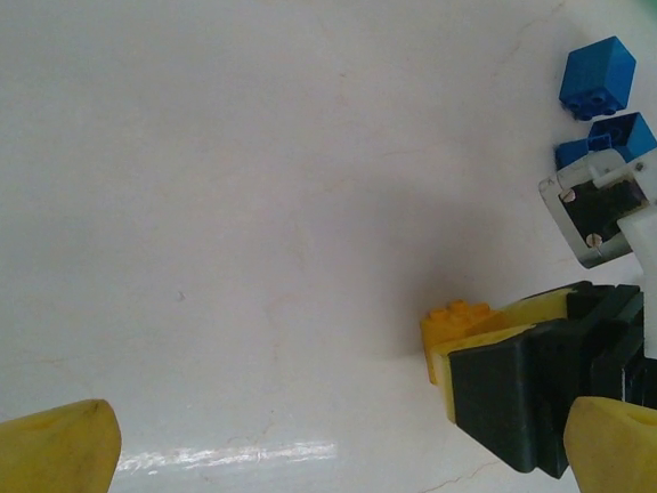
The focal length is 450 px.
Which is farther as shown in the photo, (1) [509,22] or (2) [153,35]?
(1) [509,22]

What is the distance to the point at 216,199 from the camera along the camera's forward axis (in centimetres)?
18.9

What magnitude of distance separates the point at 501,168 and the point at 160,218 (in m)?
0.209

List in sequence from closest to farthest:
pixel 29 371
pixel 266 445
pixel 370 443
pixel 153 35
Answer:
pixel 29 371, pixel 153 35, pixel 266 445, pixel 370 443

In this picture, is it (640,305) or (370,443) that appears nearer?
(640,305)

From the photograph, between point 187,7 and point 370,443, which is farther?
point 370,443

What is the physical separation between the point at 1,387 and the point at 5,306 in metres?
0.027

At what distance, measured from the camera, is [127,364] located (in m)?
0.171

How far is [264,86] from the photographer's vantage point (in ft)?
0.656

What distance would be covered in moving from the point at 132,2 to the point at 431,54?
0.510 feet

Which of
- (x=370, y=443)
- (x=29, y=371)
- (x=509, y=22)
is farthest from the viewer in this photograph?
(x=509, y=22)

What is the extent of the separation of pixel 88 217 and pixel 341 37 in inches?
5.65

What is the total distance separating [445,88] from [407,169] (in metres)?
0.057

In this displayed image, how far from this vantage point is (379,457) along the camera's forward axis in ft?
0.770

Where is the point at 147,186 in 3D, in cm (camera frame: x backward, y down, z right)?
(-17.5, -2.3, -7.0)

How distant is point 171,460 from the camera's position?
18.0 cm

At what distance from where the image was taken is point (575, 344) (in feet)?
0.533

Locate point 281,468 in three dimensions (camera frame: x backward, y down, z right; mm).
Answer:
(-205, 103, -22)

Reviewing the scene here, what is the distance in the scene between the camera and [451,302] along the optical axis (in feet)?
0.842

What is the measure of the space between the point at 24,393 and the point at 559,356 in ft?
0.635

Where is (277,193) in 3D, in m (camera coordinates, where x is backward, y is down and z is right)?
(-0.203, -0.024, -0.023)

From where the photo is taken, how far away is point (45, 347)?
0.515ft

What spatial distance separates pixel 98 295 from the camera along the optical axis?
6.53 inches
